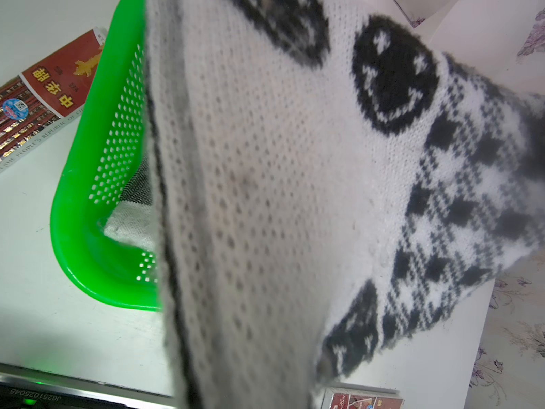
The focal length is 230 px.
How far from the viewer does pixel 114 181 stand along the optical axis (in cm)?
19.2

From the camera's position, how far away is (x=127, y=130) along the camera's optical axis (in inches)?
7.24

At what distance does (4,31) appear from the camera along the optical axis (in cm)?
19.3

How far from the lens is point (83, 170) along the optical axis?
15.2 centimetres

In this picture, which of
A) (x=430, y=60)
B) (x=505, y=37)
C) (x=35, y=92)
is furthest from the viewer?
(x=505, y=37)

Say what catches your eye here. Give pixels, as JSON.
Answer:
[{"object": "scarf", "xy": [280, 177]}]

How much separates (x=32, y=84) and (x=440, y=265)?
0.362 meters

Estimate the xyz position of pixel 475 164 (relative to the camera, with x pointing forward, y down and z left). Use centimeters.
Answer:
(15.5, -2.4, -12.5)

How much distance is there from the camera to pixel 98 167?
16.6 cm

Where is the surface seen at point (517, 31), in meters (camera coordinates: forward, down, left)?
(0.296, -0.191, -0.286)

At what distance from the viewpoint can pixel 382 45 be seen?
12.3 centimetres

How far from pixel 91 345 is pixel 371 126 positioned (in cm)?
32.9

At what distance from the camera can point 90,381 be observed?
23.5cm

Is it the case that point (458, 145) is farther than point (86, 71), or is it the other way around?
point (86, 71)

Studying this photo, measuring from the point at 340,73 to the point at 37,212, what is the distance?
0.293m

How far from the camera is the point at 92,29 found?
21.3 cm

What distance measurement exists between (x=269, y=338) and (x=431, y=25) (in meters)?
0.388

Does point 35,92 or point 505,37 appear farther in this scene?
point 505,37
